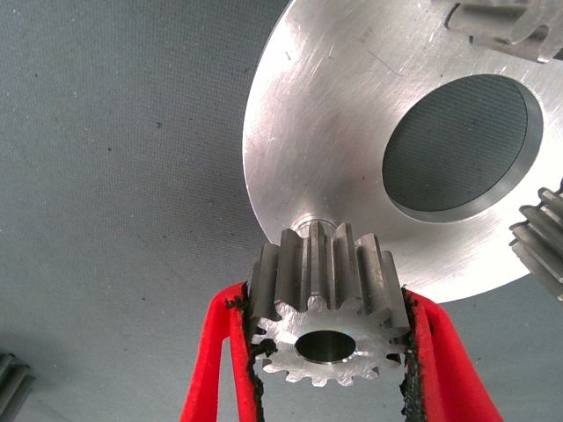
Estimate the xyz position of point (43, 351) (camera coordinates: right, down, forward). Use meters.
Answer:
(-0.121, 0.067, 0.168)

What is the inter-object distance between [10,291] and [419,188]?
0.173 metres

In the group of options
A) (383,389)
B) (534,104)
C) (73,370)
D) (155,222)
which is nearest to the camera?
(534,104)

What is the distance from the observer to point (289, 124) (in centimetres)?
10.6

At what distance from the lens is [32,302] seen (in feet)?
0.492

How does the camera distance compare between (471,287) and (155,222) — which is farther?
(471,287)

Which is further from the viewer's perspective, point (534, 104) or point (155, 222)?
point (155, 222)

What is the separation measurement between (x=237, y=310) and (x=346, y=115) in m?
0.065

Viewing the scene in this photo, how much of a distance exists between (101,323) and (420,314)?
0.475 feet

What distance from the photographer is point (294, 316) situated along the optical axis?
0.080 meters

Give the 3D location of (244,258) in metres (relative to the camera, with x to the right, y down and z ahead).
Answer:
(-0.018, 0.018, 0.142)

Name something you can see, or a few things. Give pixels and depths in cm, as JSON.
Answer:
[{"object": "smaller gear", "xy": [326, 316], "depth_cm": 8.0}]

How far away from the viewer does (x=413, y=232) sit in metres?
0.133

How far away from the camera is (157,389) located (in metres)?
0.192

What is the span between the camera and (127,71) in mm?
101

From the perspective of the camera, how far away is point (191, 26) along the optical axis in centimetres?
9.5

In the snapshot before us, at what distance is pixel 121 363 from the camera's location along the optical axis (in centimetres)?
17.7

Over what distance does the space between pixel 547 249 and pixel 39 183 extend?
177 mm
